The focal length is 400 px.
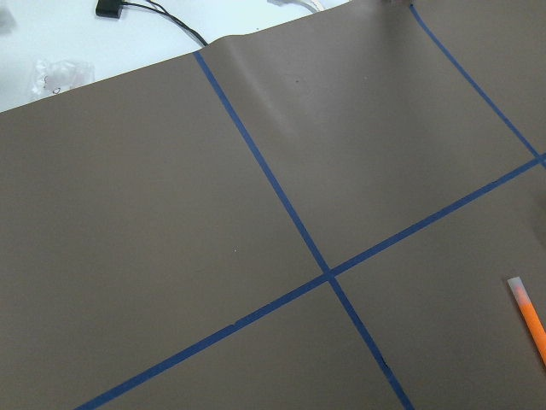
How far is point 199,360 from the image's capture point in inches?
17.69

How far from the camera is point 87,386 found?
1.397 ft

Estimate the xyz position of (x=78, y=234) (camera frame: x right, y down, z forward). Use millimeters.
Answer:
(-241, 34, 489)

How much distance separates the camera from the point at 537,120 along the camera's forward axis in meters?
0.654

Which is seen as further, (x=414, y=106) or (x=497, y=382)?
(x=414, y=106)

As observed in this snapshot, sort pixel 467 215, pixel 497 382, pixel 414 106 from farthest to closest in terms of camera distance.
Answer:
pixel 414 106 > pixel 467 215 > pixel 497 382

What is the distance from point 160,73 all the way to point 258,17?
0.313 m

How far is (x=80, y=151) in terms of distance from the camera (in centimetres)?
53.3

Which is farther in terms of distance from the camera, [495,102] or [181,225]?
[495,102]

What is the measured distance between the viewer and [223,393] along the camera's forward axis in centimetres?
43.9

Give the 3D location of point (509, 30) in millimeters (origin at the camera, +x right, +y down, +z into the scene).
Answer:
(440, -328, 732)

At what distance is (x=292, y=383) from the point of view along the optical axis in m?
0.451

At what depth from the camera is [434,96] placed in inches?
25.44

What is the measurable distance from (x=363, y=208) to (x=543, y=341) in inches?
10.98

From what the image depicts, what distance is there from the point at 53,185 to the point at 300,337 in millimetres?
367

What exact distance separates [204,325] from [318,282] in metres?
0.150

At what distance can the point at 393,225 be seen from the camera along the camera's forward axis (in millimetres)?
545

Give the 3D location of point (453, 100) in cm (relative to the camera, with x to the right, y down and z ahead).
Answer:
(29.5, -17.4, 64.7)

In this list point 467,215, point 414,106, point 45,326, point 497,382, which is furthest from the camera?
point 414,106

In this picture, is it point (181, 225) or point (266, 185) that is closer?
point (181, 225)

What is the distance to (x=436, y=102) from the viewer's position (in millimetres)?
641

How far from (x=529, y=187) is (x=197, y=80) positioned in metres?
0.528

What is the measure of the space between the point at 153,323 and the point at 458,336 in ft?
1.227
